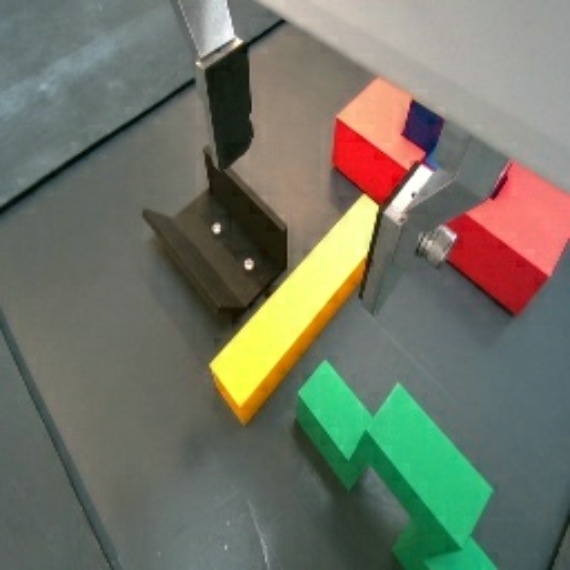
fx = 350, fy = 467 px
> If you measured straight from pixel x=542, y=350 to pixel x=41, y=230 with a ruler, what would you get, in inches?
Looks like 20.4 inches.
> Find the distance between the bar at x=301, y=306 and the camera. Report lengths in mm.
Around 296 millimeters.
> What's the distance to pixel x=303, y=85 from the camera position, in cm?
Looks like 49.1 centimeters.
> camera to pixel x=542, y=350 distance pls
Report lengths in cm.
Its depth is about 31.7 centimeters.
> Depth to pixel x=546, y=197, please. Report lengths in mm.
324 millimeters or so.
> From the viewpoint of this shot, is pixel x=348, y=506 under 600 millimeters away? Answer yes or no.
yes
